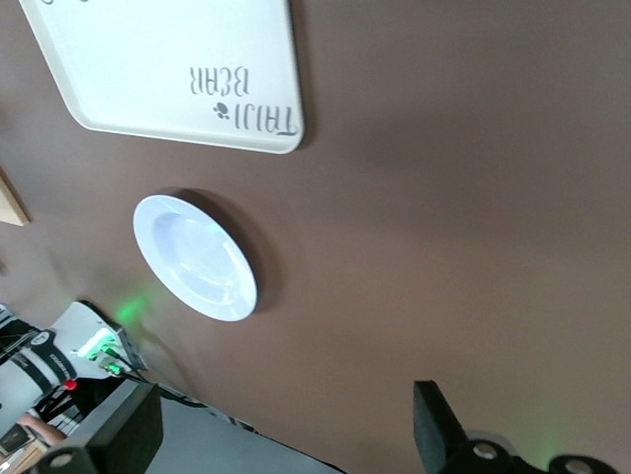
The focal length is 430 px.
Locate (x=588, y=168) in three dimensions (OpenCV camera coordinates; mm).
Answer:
(207, -52, 321)

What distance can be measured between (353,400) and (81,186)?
1.876ft

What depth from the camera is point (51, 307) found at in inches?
46.73

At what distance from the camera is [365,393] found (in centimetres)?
64.3

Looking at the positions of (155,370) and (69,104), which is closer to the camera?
(69,104)

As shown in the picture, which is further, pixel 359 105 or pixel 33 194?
pixel 33 194

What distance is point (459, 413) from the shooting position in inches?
22.04

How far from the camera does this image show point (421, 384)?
14.3cm

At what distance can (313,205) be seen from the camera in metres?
0.482

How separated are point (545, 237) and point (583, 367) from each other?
0.512 ft

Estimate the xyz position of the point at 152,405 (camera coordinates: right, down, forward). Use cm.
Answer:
(-5.4, 5.5, 14.1)

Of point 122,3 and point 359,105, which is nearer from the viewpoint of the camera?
point 359,105

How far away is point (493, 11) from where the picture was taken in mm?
295

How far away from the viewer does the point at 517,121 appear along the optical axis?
1.074 ft

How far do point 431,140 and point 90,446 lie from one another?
0.334 metres

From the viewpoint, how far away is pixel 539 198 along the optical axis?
0.351 meters

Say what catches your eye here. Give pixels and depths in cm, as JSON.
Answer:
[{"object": "tray", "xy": [172, 54], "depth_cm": 45.7}, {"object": "plate", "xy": [195, 257], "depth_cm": 65.2}]

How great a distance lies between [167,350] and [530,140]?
0.844 metres
